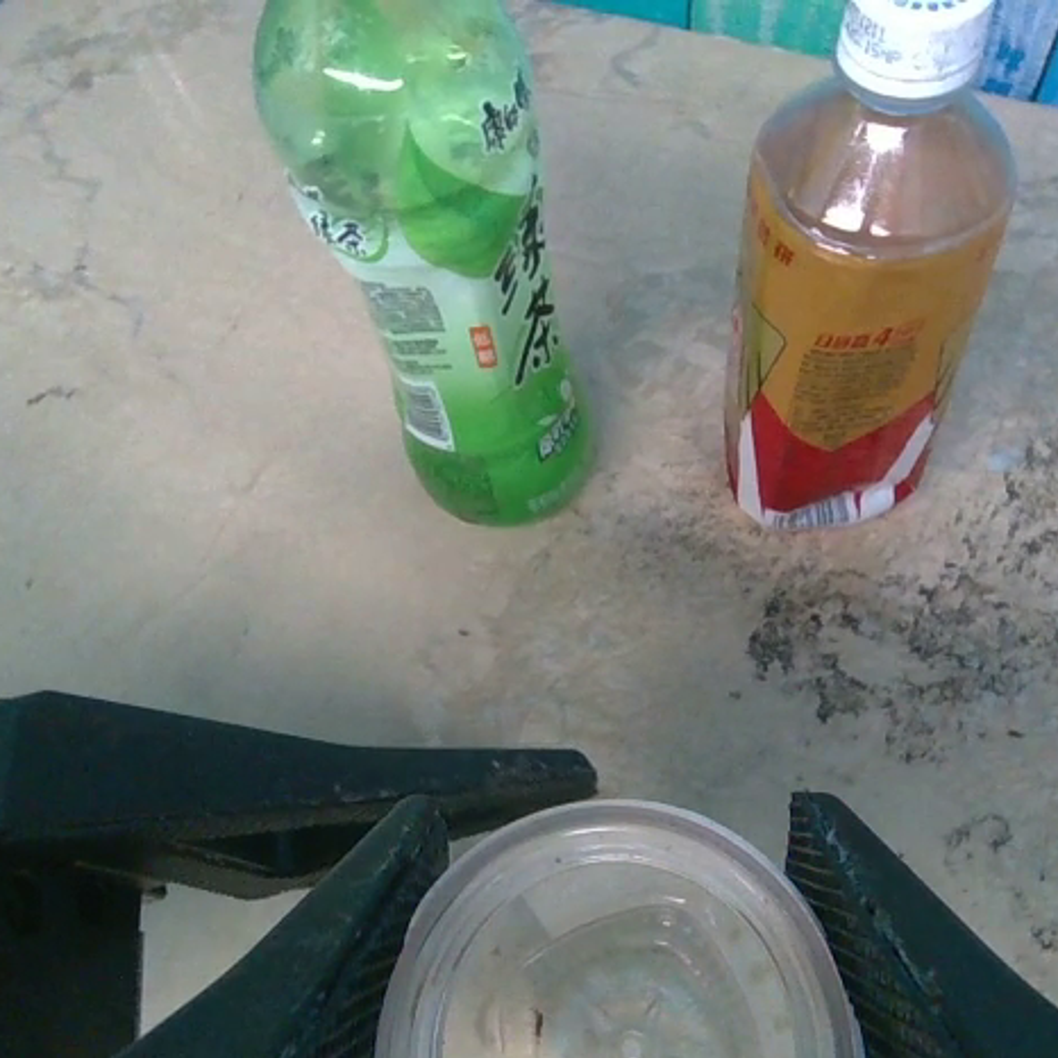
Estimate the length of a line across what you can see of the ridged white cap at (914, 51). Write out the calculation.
Real size ~ 3.0 cm
Endpoints: (836, 51), (984, 51)
Size in pixels = 984 - 836 = 148 px
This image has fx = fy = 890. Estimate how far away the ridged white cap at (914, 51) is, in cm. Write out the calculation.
Depth = focal length * real size / size in pixels = 890 * 3.0 / 148 = 18.0 cm
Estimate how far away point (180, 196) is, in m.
0.449
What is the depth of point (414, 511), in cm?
34.6
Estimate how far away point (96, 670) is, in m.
0.324
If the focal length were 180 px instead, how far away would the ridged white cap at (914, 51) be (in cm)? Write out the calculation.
Depth = focal length * real size / size in pixels = 180 * 3.0 / 148 = 3.6 cm
